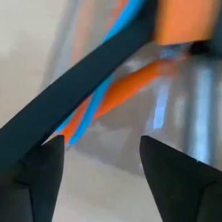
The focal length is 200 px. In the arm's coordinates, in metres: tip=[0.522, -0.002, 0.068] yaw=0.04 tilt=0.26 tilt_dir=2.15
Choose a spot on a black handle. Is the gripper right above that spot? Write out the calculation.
Black handle: at (75, 87)
Going straight down, the gripper lands at: (108, 119)
Offset right in the picture ≈ -0.013 m
Offset up in the picture ≈ 0.031 m
Picture right, in the arm's axes = (cos(yaw), sin(yaw)) = (cos(0.04), sin(0.04)) = (0.999, 0.040)
Picture up, in the arm's axes = (-sin(yaw), cos(yaw)) = (-0.040, 0.999)
Move = offset right · picture right + offset up · picture up = -0.013 · (0.999, 0.040) + 0.031 · (-0.040, 0.999) = (-0.014, 0.030) m
Target = tip + move = (0.522, -0.002) + (-0.014, 0.030) = (0.508, 0.028) m
Distance to move = √((-0.014)² + 0.030²) = 0.033 m
Lined up (within 0.02 m)? 0.033 ≥ 0.02, so no
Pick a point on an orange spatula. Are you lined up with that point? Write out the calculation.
Orange spatula: at (136, 83)
Going straight down, the gripper lands at: (108, 119)
Offset right in the picture ≈ 0.022 m
Offset up in the picture ≈ 0.032 m
Picture right, in the arm's axes = (cos(yaw), sin(yaw)) = (cos(0.04), sin(0.04)) = (0.999, 0.040)
Picture up, in the arm's axes = (-sin(yaw), cos(yaw)) = (-0.040, 0.999)
Move = offset right · picture right + offset up · picture up = 0.022 · (0.999, 0.040) + 0.032 · (-0.040, 0.999) = (0.021, 0.033) m
Target = tip + move = (0.522, -0.002) + (0.021, 0.033) = (0.543, 0.031) m
Distance to move = √(0.021² + 0.033²) = 0.039 m
Lined up (within 0.02 m)? 0.039 ≥ 0.02, so no
